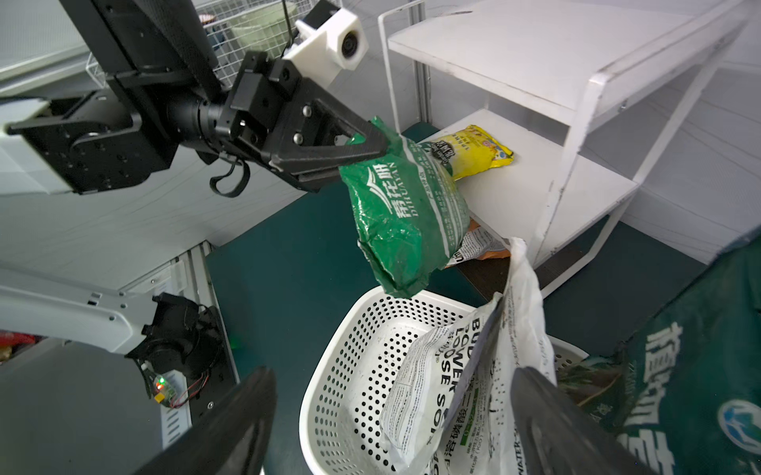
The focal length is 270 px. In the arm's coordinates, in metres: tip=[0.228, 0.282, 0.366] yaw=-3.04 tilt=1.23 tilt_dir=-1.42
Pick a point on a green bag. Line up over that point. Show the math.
Green bag: at (408, 203)
Spot straight below the gripper: (420, 463)
Offset right in the image ~ 0.011 m (as if seen from straight overhead; perspective puts the point's pixel left of the landing spot)
Offset up in the image ~ 0.125 m
Image right, in the arm's axes = (cos(yaw), sin(yaw)) = (cos(-3.04), sin(-3.04)) = (-0.995, -0.101)
Image up, in the arm's axes = (-sin(yaw), cos(yaw)) = (0.101, -0.995)
Move = offset right * image right + offset up * image up = 0.011 * (-0.995, -0.101) + 0.125 * (0.101, -0.995) = (0.002, -0.125) m
New position = tip + move = (0.228, 0.282) + (0.002, -0.125) = (0.230, 0.157) m
Distance to move = sqrt(0.002**2 + (-0.125)**2) = 0.125 m
Lined up already (within 0.02 m)? 0.125 >= 0.02, so no
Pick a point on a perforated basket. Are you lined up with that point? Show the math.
Perforated basket: at (384, 322)
Spot straight below the gripper: (420, 463)
Offset right in the image ~ -0.052 m
Offset up in the image ~ 0.190 m
Image right, in the arm's axes = (cos(yaw), sin(yaw)) = (cos(-3.04), sin(-3.04)) = (-0.995, -0.101)
Image up, in the arm's axes = (-sin(yaw), cos(yaw)) = (0.101, -0.995)
Move = offset right * image right + offset up * image up = -0.052 * (-0.995, -0.101) + 0.190 * (0.101, -0.995) = (0.071, -0.184) m
New position = tip + move = (0.228, 0.282) + (0.071, -0.184) = (0.299, 0.098) m
Distance to move = sqrt(0.071**2 + (-0.184)**2) = 0.197 m
Lined up (within 0.02 m)? 0.197 >= 0.02, so no
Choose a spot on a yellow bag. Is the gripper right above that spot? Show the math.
Yellow bag: at (469, 152)
Spot straight below the gripper: (420, 463)
Offset right in the image ~ 0.107 m
Offset up in the image ~ 0.346 m
Image right, in the arm's axes = (cos(yaw), sin(yaw)) = (cos(-3.04), sin(-3.04)) = (-0.995, -0.101)
Image up, in the arm's axes = (-sin(yaw), cos(yaw)) = (0.101, -0.995)
Move = offset right * image right + offset up * image up = 0.107 * (-0.995, -0.101) + 0.346 * (0.101, -0.995) = (-0.072, -0.355) m
New position = tip + move = (0.228, 0.282) + (-0.072, -0.355) = (0.156, -0.073) m
Distance to move = sqrt((-0.072)**2 + (-0.355)**2) = 0.362 m
Lined up (within 0.02 m)? 0.362 >= 0.02, so no
